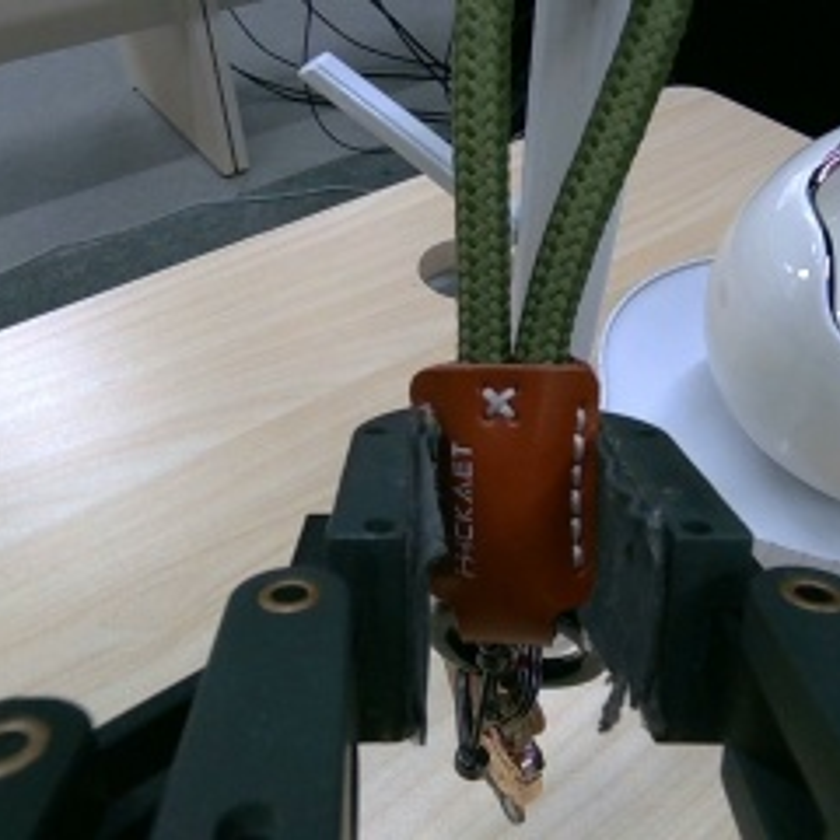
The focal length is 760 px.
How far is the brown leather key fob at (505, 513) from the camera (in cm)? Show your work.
Real size ~ 3.5 cm
Opposite edges: (505, 365), (505, 642)
Size in pixels = 642 - 365 = 277 px
Depth = focal length * real size / size in pixels = 760 * 3.5 / 277 = 9.6 cm
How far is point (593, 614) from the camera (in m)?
0.10
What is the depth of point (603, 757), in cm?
22.0
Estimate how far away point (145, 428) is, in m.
0.30
